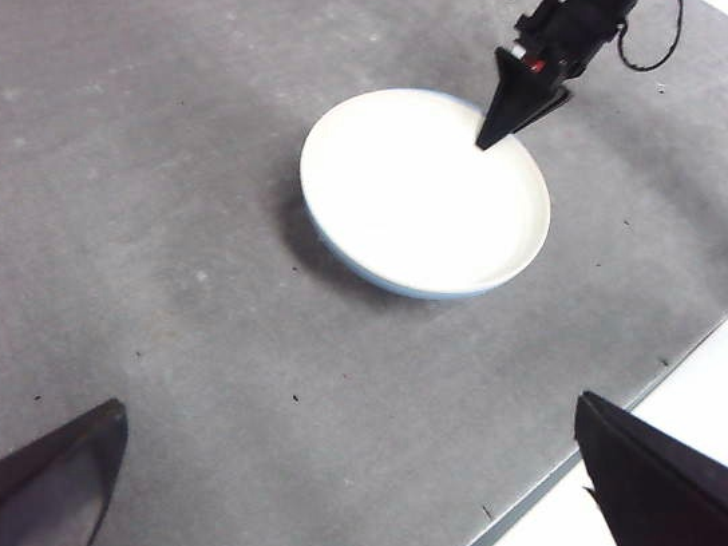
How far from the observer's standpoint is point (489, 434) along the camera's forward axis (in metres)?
0.464

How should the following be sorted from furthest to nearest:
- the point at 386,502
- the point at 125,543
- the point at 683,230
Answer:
the point at 683,230 > the point at 386,502 > the point at 125,543

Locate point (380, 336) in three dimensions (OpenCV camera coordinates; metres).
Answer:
(0.014, 0.052, 0.498)

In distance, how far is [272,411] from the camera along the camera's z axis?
0.447 m

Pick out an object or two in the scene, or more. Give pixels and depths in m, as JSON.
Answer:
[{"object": "blue plate", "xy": [366, 268], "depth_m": 0.478}, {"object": "white plate", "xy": [424, 186], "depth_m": 0.548}]

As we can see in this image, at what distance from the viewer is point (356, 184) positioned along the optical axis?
1.756 feet

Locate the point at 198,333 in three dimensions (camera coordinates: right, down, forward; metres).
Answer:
(-0.130, 0.048, 0.476)

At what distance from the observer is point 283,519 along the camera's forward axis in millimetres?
405

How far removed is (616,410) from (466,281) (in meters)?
0.387

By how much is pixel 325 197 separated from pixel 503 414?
22.7cm

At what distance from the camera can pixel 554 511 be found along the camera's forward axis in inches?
17.24

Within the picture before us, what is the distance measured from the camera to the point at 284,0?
0.775m

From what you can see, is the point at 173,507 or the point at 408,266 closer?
the point at 173,507

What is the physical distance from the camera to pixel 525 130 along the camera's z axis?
68.9 cm

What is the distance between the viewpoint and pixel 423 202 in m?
0.543

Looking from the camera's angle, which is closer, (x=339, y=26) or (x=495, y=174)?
(x=495, y=174)

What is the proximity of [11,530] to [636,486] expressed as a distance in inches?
3.74

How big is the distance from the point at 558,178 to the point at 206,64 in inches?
15.96
